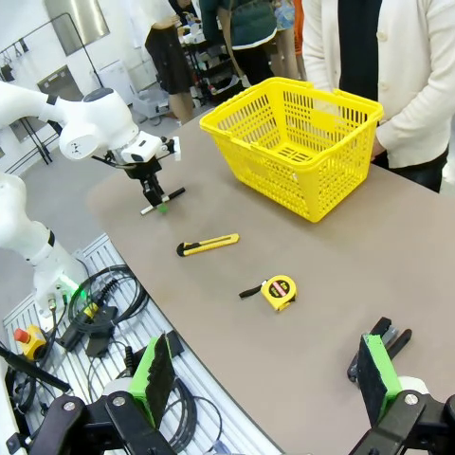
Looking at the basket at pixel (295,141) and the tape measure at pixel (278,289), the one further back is the basket.
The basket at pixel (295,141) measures 39.4 centimetres across.
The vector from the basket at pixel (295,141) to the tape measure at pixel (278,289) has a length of 46.3 centimetres.
